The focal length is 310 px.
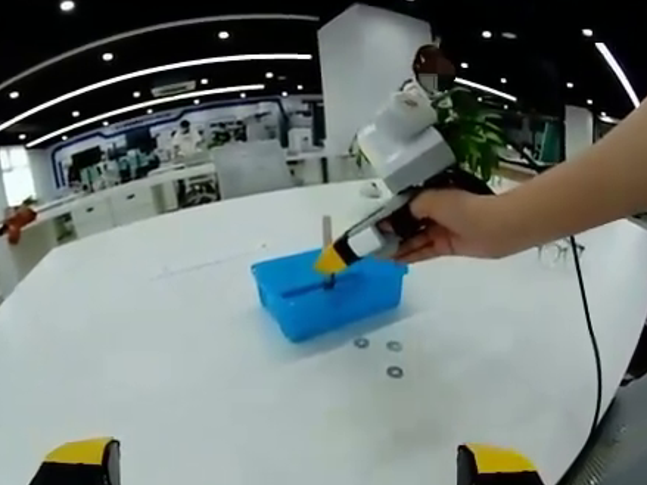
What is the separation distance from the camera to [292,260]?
1.367 ft

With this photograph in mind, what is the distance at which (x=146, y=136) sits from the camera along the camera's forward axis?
14.586ft

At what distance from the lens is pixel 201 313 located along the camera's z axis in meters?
0.389

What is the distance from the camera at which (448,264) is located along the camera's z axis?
19.68 inches

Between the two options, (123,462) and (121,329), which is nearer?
(123,462)

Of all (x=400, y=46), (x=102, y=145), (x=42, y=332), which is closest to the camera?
(x=42, y=332)

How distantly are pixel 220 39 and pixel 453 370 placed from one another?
428.1 centimetres

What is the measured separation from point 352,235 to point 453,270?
27.9 centimetres

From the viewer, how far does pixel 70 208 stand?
6.574ft

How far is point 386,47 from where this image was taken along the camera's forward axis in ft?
8.457

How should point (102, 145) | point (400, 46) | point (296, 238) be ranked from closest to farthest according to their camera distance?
point (296, 238) < point (400, 46) < point (102, 145)

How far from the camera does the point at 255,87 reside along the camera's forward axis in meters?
4.748

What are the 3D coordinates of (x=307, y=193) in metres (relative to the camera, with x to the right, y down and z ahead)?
(-0.054, -0.170, 1.075)

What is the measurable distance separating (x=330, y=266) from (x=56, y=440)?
338 millimetres

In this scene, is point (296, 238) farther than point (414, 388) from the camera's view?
Yes

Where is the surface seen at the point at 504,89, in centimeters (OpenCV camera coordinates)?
(311.0, -273.3, 420.9)

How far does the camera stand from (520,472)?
0.206ft

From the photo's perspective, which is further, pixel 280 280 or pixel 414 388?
pixel 280 280

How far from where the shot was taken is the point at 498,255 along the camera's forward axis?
0.233m

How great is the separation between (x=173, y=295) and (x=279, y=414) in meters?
0.296

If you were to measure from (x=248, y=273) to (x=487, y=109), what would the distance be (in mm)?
666

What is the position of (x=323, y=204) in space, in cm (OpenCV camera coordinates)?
(0.1, -11.4, 92.3)

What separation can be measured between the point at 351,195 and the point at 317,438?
880 mm
